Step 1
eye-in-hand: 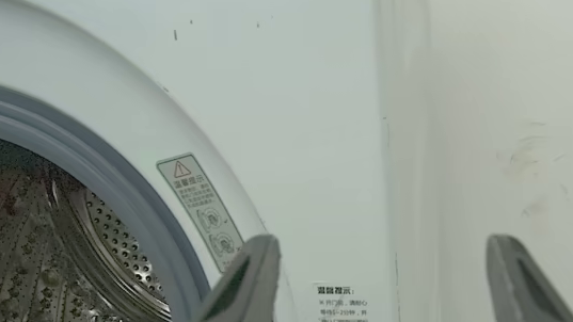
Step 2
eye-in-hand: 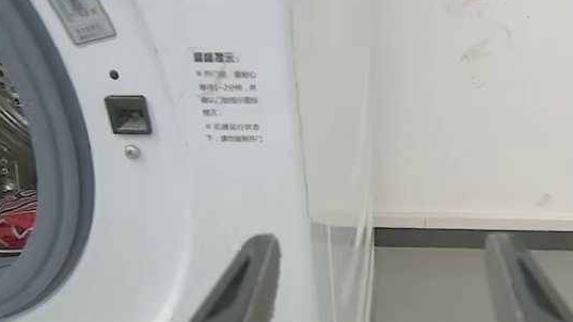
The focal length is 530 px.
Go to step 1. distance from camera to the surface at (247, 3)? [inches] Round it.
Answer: 12
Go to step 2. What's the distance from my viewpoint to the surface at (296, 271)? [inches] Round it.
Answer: 12
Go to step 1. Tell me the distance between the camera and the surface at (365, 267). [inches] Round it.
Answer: 12
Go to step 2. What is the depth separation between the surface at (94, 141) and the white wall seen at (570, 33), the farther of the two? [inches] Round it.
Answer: 17
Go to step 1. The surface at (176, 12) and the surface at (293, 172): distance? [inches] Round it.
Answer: 4
